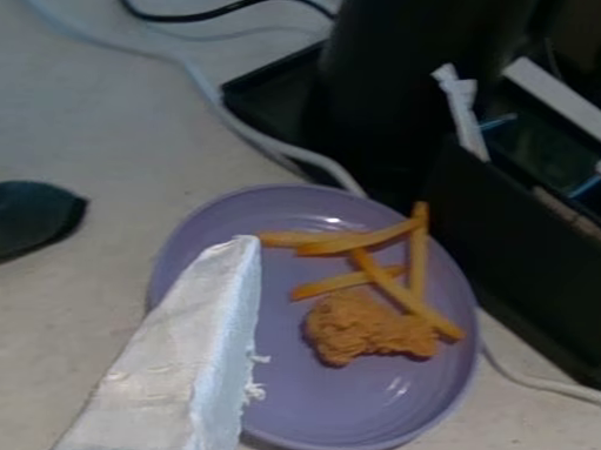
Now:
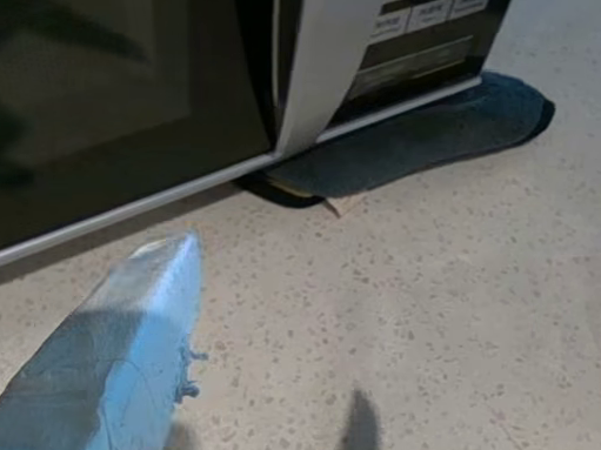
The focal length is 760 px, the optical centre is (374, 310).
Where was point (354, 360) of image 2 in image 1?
out of view
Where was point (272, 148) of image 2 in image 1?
out of view
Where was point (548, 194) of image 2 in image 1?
[89, 279]
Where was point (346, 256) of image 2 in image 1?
out of view
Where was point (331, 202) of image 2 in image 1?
out of view
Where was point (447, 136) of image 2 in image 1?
out of view
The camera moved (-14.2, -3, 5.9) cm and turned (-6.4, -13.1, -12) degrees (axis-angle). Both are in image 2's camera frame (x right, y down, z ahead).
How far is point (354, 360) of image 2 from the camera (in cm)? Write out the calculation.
Same point in image 1: out of view, so can't triangulate
Estimated depth ≈ 33.0 cm
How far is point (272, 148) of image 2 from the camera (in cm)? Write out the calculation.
Same point in image 1: out of view, so can't triangulate
Estimated depth ≈ 32.4 cm
